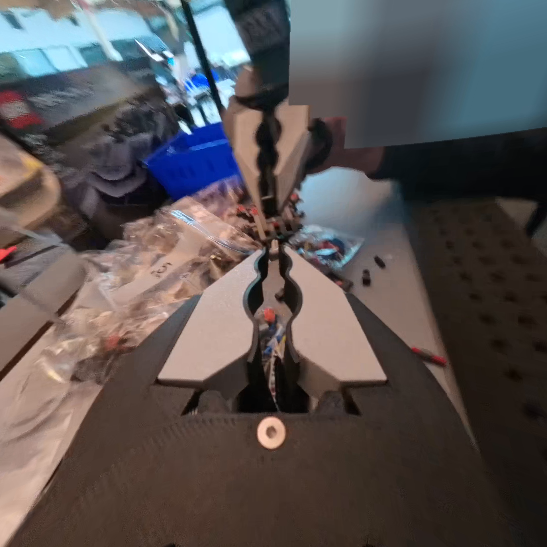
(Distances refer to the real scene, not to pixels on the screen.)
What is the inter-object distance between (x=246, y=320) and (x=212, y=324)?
0.012 m

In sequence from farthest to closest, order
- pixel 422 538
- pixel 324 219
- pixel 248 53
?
pixel 324 219 → pixel 248 53 → pixel 422 538

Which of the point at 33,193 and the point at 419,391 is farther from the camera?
the point at 33,193

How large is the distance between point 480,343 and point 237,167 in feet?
1.502

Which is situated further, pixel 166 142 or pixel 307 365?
pixel 166 142

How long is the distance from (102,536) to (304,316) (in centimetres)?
6.6

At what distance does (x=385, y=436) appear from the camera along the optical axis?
0.049 meters

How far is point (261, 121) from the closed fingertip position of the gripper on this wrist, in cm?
11.3

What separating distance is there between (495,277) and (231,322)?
0.240 meters

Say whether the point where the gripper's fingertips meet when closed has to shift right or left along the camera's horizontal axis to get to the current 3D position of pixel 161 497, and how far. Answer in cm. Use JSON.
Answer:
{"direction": "left", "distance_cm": 2.0}

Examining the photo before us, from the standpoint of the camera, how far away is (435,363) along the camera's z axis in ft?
0.607

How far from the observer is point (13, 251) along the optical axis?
2.543m

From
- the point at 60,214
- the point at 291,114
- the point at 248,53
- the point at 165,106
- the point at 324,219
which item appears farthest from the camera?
the point at 165,106

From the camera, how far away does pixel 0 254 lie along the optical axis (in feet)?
7.954

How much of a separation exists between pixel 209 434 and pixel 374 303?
0.720ft

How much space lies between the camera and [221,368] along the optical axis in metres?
0.066

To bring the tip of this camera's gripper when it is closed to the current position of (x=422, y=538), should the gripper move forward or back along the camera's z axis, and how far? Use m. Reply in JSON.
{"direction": "back", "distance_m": 0.115}

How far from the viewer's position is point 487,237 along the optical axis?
23.2 centimetres

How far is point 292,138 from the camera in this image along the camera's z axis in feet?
0.557

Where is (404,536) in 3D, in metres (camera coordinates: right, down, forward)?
(0.021, 0.042, 0.037)

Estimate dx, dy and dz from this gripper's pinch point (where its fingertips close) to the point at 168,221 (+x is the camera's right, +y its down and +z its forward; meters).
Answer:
(-0.182, -0.075, 0.246)

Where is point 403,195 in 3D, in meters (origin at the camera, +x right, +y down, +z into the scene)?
(0.180, -0.109, 0.318)

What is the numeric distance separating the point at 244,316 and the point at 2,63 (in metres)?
7.336

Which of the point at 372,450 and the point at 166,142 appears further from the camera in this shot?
the point at 166,142

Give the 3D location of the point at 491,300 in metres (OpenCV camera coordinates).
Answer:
(0.177, 0.022, 0.187)

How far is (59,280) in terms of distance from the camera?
43.2 centimetres

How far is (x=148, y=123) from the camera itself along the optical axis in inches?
20.85
